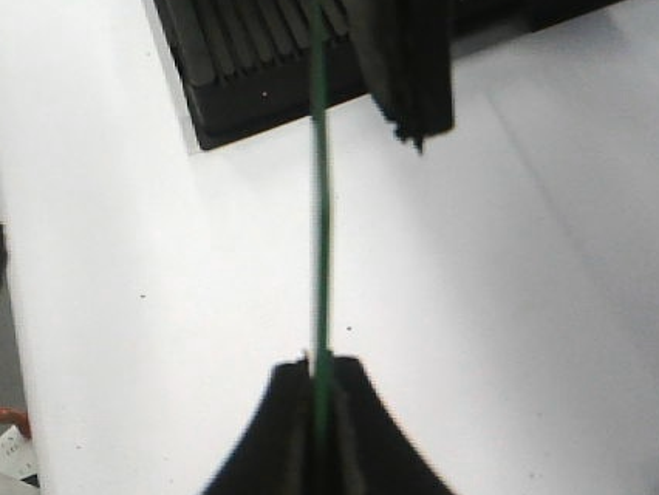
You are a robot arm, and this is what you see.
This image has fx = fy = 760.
A string stretched from pixel (421,288) to pixel (320,266) would measure 44 millimetres.
When pixel (320,266) and pixel (221,488) are compared by distance to the camera, the closer is pixel (221,488).
Seen from the camera, of pixel (299,138) and pixel (437,423) the further one is pixel (299,138).
Between pixel (652,13) and pixel (294,342), the more distant from the lens is pixel (652,13).
The camera is separated from pixel (421,288) by 330 millimetres.
